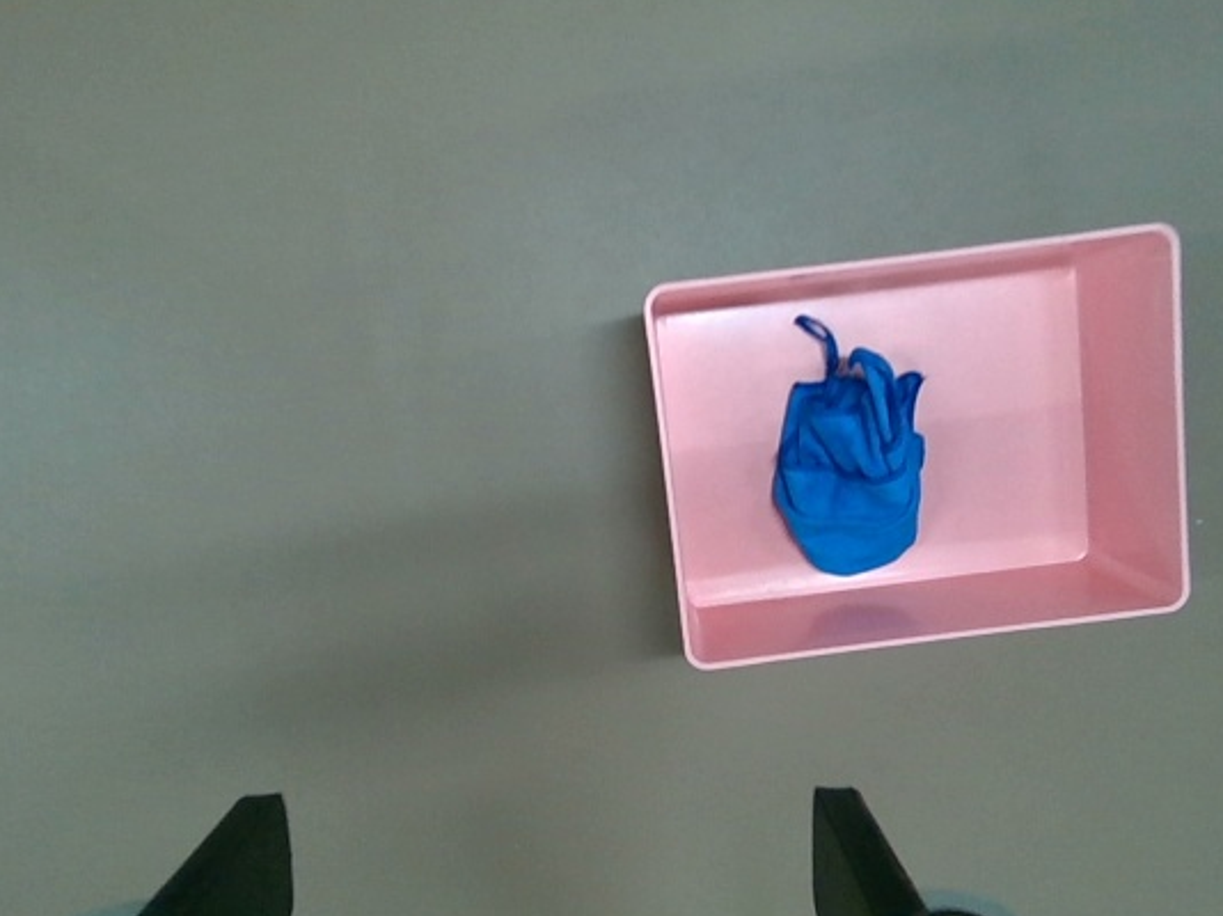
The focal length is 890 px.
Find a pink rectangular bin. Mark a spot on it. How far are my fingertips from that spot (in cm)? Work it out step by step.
Where the fingertips would meet: at (551, 807), depth: about 16.4 cm
Pink rectangular bin: at (1045, 342), depth: about 62.8 cm
Forward = object depth - fingertip depth = 62.8 - 16.4 = 46.4 cm
Right of the fingertips: about 32.1 cm
Down from the fingertips: about -16.1 cm
Total distance = sqrt(forward^2 + right^2 + down^2) = sqrt(46.4^2 + 32.1^2 + (-16.1)^2) = 58.7 cm
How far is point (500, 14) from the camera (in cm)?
59.7
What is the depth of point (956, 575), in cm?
65.5
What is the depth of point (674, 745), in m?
0.677
